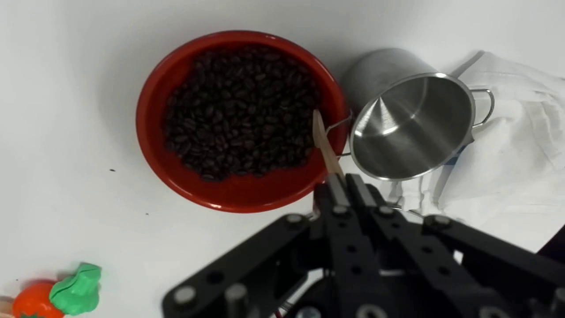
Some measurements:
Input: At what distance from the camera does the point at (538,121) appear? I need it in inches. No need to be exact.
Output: 11 inches.
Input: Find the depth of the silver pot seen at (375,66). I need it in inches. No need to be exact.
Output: 10 inches.
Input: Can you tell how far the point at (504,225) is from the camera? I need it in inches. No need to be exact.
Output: 16 inches.
